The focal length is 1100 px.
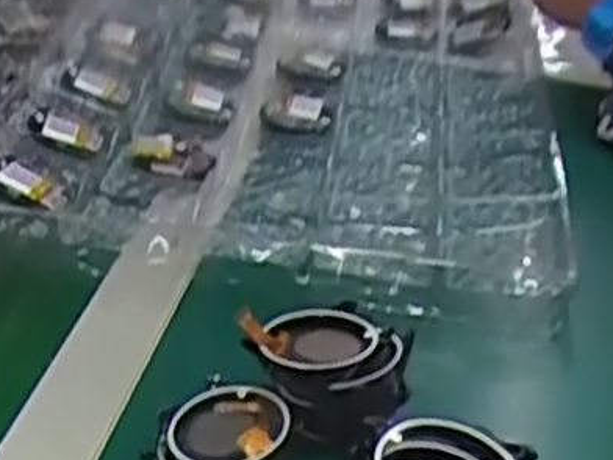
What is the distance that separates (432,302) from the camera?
0.480m

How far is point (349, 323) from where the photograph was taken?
16.76 inches

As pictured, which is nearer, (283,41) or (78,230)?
(78,230)

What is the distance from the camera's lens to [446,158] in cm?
60.8

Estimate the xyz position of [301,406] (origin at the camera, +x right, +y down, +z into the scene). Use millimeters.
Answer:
(-2, 65, 404)

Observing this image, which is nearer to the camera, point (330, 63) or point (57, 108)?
point (57, 108)

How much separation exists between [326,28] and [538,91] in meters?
0.171

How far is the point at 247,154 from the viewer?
612 millimetres

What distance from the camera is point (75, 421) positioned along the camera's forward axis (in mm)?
451

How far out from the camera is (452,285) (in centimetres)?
48.6

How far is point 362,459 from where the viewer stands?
32.2 centimetres

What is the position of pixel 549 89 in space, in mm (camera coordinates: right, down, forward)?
(142, -81, 654)

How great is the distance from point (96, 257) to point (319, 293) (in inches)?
3.98

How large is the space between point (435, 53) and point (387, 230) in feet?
0.710

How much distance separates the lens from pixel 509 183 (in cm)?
58.0

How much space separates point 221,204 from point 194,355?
8.6 cm

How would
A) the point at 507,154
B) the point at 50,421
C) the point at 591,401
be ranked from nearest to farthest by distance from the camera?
1. the point at 50,421
2. the point at 591,401
3. the point at 507,154

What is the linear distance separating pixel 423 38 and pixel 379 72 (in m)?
0.054

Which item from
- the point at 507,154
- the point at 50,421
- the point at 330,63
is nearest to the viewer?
the point at 50,421

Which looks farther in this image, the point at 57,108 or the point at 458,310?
the point at 57,108

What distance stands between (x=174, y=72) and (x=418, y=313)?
0.275 meters

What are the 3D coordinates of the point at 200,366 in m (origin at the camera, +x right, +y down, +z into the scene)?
(-0.048, 0.062, 0.500)

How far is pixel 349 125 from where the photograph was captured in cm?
64.2
